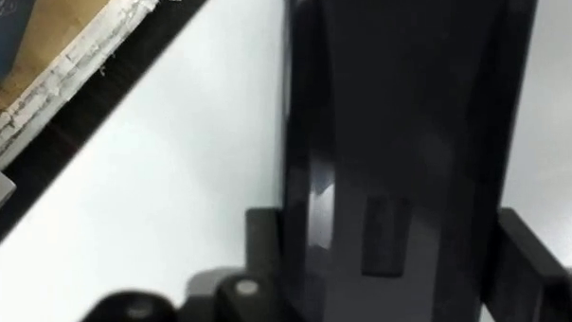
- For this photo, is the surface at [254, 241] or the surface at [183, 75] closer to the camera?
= surface at [254, 241]
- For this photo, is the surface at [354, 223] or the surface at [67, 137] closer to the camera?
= surface at [354, 223]
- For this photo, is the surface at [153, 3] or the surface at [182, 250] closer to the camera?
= surface at [182, 250]
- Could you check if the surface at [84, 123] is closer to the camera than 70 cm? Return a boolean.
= false
